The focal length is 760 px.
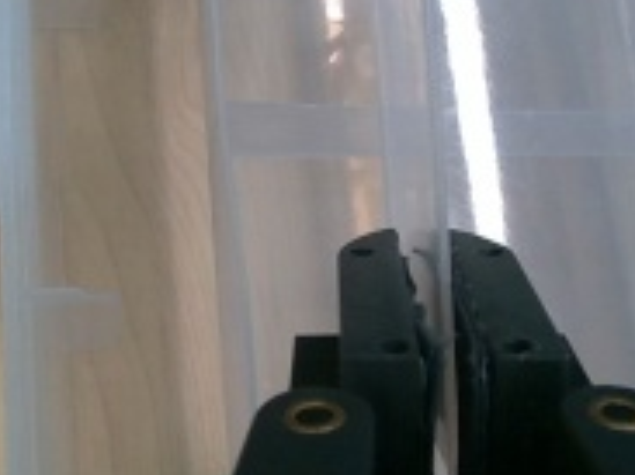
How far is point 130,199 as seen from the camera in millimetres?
279

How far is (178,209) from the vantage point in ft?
0.929

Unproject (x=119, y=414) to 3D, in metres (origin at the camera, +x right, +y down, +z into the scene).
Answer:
(-0.067, 0.060, 0.260)

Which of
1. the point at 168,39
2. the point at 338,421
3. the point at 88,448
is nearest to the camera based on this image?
the point at 338,421

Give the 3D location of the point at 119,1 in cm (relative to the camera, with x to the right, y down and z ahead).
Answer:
(-7.7, -9.2, 29.8)

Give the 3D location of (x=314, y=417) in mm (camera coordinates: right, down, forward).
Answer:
(0, 18, 76)

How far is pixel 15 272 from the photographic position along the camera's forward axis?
0.168 metres

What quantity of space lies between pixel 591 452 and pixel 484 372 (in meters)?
0.017

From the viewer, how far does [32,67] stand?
0.616 ft

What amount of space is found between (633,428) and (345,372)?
30 mm

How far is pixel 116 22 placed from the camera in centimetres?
29.6

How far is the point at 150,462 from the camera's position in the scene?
258mm

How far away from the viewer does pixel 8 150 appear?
0.177m

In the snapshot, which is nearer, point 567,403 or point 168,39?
point 567,403

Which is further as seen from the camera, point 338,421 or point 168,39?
point 168,39

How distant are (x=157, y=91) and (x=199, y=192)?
4.3 centimetres

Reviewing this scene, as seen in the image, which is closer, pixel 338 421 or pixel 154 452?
pixel 338 421

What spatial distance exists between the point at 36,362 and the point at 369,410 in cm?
11.2

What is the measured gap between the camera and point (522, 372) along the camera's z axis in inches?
3.13

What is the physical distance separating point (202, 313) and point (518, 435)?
0.671 ft

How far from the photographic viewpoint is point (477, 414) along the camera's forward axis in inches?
3.24

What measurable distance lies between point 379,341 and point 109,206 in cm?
20.9

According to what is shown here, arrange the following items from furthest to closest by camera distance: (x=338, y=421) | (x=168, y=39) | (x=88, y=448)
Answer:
(x=168, y=39)
(x=88, y=448)
(x=338, y=421)
